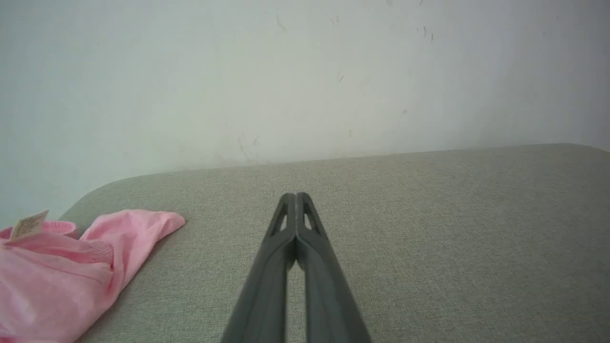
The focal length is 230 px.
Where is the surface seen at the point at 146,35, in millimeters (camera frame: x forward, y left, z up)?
(427, 292, 246)

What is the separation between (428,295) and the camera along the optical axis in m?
0.211

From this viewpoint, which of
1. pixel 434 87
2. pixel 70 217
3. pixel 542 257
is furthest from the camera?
pixel 434 87

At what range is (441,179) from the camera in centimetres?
36.1

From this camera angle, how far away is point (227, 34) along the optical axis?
0.436 metres

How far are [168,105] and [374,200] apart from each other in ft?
1.534

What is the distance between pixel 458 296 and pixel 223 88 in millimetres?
507

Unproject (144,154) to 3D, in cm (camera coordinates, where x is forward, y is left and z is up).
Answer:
(57.5, 39.2, 3.0)

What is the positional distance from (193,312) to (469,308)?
24.9cm

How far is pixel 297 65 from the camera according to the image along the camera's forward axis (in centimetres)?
47.4

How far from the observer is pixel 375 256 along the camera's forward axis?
0.811ft

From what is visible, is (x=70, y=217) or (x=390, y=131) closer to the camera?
(x=70, y=217)

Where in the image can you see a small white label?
[28, 224]

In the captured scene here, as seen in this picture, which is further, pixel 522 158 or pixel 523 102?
pixel 523 102

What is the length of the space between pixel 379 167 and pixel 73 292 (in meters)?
0.410

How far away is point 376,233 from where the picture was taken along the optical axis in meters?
0.273

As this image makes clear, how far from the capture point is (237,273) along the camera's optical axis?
24.2 cm

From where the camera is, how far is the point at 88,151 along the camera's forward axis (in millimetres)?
561
